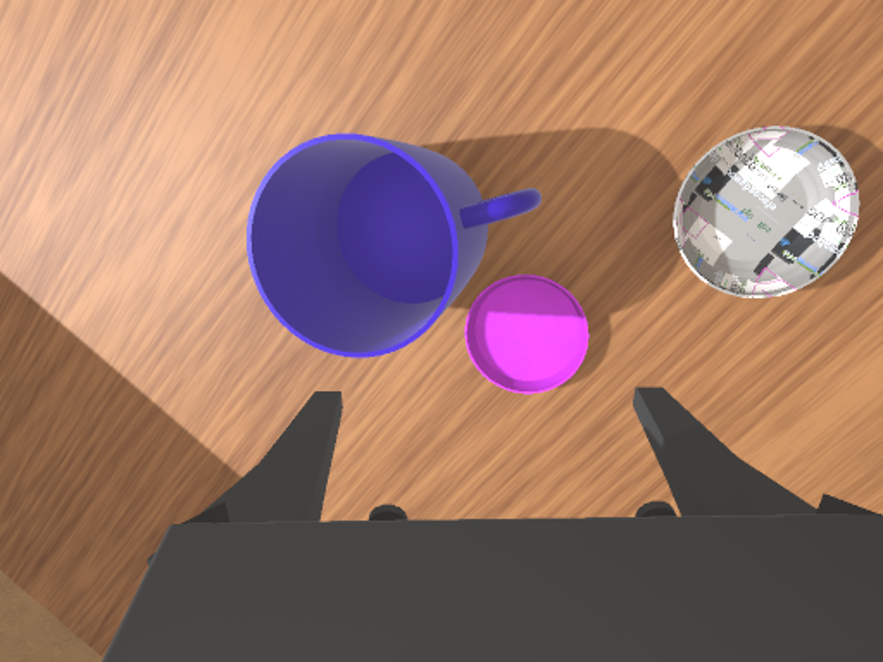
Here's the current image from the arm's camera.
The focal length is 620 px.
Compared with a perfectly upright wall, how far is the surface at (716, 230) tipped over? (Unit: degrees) 90
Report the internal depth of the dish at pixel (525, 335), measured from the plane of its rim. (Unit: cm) 1
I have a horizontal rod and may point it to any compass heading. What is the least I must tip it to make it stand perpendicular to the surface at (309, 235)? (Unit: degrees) 2
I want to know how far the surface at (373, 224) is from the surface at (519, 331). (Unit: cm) 11
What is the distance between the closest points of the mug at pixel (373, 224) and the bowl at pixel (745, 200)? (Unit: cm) 7
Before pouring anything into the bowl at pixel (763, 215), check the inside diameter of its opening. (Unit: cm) 8
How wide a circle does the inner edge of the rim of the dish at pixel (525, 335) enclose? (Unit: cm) 7
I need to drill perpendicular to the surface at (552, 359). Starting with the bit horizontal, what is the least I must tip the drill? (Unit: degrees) 90
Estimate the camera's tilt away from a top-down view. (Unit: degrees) 19
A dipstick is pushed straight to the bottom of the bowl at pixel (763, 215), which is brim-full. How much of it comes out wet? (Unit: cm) 2
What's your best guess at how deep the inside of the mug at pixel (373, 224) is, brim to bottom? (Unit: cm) 9
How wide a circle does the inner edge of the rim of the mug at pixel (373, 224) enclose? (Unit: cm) 9
